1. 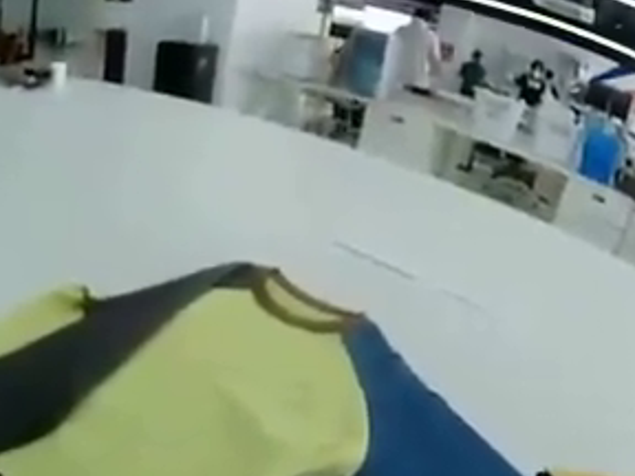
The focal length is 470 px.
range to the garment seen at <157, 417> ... 0.3 metres.
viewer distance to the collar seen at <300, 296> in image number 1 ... 0.5 metres.
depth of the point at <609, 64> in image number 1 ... 5.3 metres.
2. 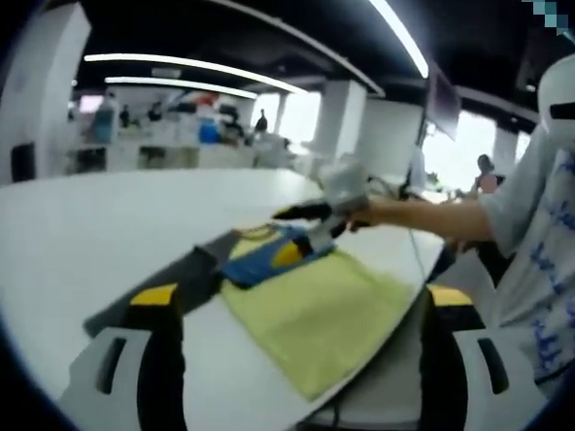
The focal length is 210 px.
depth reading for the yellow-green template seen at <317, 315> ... 0.3 metres.
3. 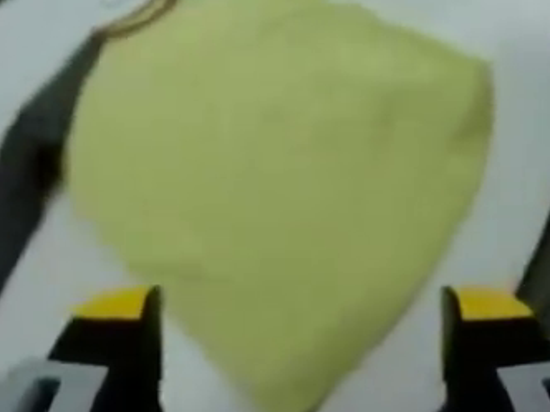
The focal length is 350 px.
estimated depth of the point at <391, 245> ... 0.2 metres.
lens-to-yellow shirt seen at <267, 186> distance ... 0.2 metres.
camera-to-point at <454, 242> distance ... 0.2 metres.
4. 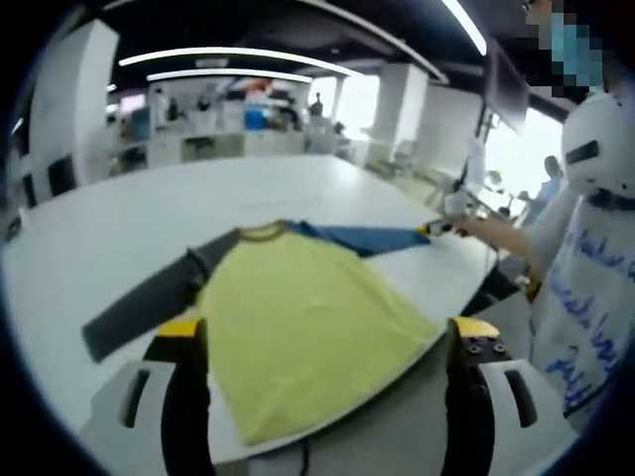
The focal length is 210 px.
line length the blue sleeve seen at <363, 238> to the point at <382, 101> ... 4.6 metres.
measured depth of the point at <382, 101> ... 4.0 metres.
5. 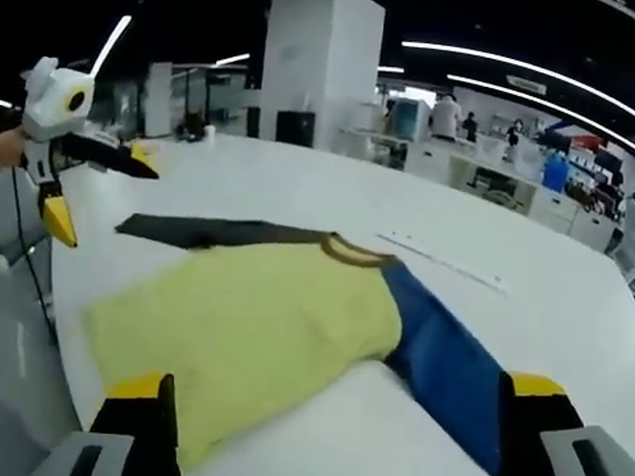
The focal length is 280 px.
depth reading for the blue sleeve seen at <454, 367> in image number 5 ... 0.3 metres.
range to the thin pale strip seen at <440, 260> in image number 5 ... 0.5 metres.
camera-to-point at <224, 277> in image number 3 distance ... 0.2 metres.
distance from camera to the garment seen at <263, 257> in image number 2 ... 0.5 metres.
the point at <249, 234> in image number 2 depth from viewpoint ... 0.6 metres.
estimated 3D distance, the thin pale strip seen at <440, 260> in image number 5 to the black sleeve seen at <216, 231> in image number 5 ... 0.4 metres.
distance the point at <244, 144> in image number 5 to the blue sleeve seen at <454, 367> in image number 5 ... 1.4 metres.
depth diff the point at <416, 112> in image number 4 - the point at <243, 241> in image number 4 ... 3.4 metres.
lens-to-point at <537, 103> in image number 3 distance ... 0.2 metres.
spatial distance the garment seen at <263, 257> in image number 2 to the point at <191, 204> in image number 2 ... 0.4 metres.
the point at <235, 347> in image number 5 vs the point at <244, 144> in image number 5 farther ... The point at <244, 144> in image number 5.
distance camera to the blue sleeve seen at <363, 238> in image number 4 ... 0.6 metres.
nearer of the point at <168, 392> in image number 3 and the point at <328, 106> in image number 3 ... The point at <168, 392> in image number 3.
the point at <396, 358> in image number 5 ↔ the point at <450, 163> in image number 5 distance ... 2.3 metres.
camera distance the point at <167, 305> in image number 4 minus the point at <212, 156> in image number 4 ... -3.3 metres.
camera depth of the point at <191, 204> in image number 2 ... 0.7 metres.
